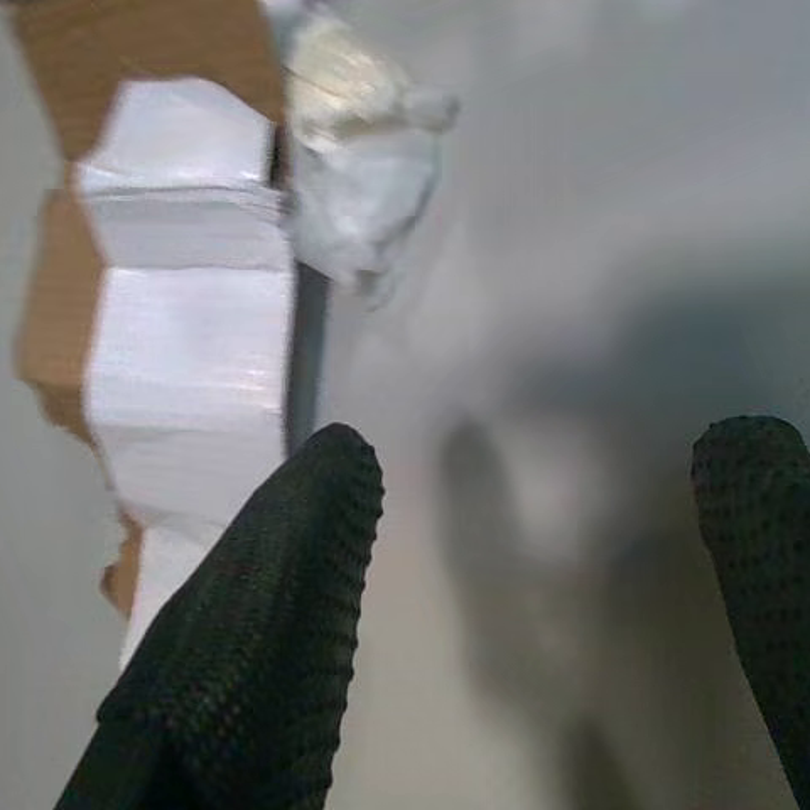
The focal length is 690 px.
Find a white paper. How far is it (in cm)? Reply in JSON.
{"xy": [183, 319], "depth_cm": 18.2}
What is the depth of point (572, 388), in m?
0.141
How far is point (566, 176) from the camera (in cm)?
14.8
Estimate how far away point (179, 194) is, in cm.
16.6
